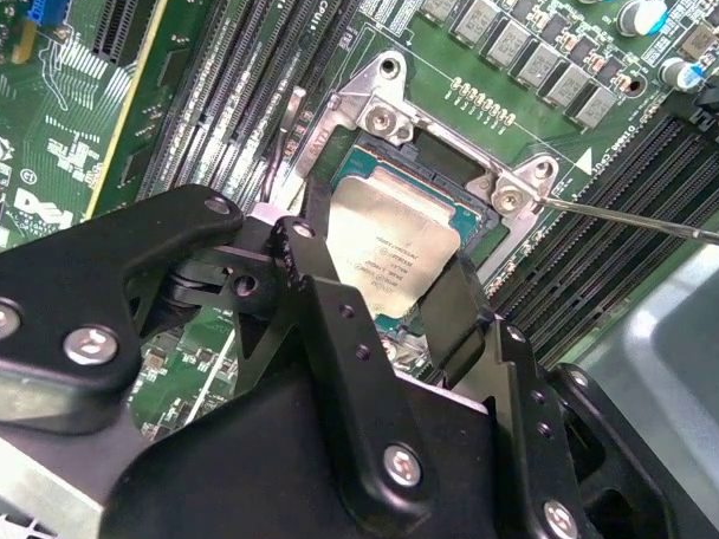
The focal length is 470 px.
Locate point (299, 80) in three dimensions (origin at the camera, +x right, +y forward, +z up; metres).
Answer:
(-0.017, 0.133, 0.054)

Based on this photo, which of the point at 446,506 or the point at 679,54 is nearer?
the point at 446,506

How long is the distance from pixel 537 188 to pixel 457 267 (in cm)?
3.7

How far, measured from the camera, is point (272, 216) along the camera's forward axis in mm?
123

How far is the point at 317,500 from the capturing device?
0.199ft

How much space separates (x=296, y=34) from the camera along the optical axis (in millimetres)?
127

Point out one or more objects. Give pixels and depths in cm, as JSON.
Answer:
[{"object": "cpu", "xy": [390, 255], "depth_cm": 14.7}]

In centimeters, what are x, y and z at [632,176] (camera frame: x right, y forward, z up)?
(8.4, 14.4, 2.9)

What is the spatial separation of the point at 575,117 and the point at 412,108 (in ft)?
0.152

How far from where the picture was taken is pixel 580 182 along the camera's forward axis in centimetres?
14.7

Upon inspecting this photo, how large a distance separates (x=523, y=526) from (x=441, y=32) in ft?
0.387

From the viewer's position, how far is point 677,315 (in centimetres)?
16.0

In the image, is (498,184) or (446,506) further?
(498,184)

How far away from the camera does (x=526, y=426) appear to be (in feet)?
0.276

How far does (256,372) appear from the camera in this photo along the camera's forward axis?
0.099m

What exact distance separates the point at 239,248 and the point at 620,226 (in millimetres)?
121

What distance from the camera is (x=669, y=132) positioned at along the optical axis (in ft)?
0.448

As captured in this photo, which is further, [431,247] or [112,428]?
[431,247]
